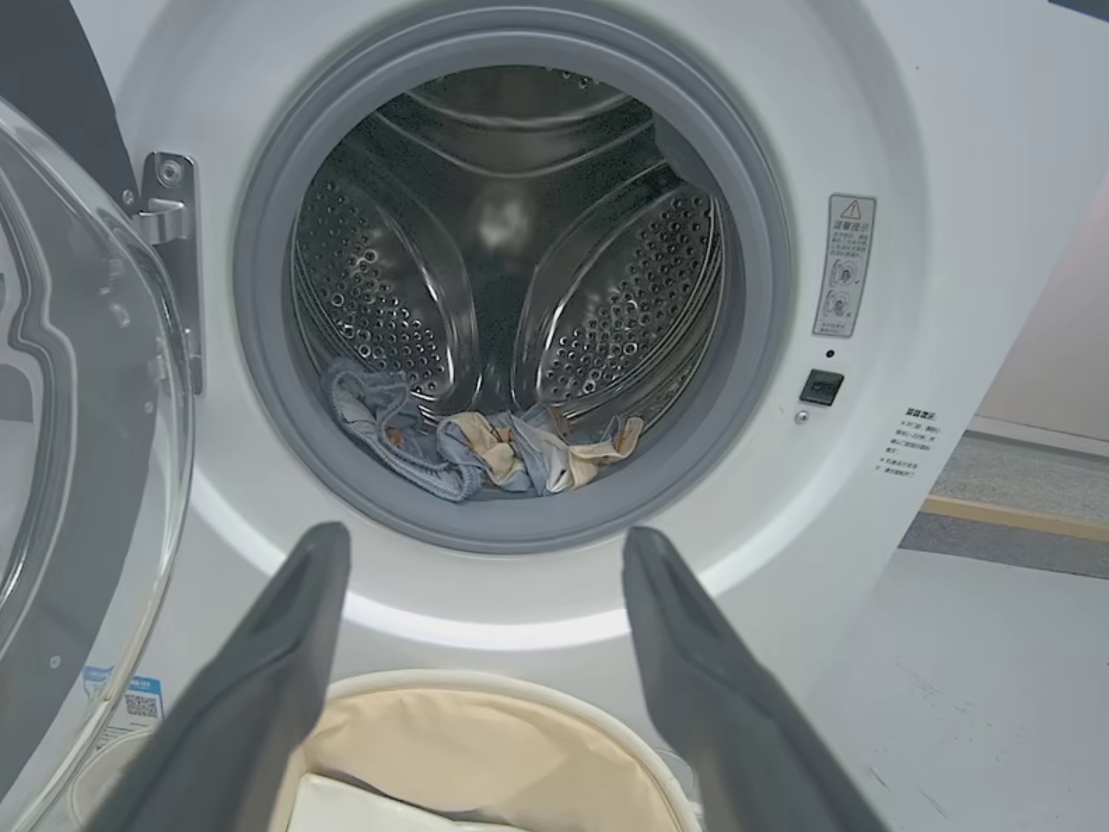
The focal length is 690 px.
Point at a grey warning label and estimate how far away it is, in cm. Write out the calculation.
Position in the image: (850, 208)
Edge pixels: (836, 335), (854, 196)
Apparent span = sqrt((854 - 836)^2 + (335 - 196)^2) = 140 px
Physical span: about 8.0 cm
Distance from the camera = focal length * physical span / apparent span = 690 * 8.0 / 140 = 39.4 cm
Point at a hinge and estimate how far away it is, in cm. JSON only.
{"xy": [171, 193], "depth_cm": 38.2}
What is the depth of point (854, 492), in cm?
45.7
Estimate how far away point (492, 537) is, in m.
0.513
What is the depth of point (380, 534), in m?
0.510
